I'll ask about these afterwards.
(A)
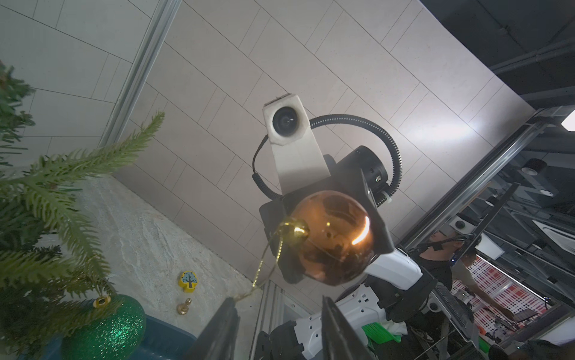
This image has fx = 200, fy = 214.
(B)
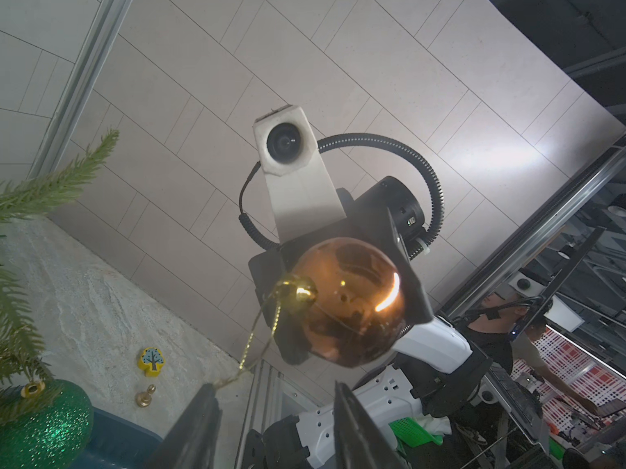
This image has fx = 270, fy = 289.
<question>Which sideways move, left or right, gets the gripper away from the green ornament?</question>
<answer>right</answer>
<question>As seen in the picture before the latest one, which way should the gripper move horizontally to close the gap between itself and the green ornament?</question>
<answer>left</answer>
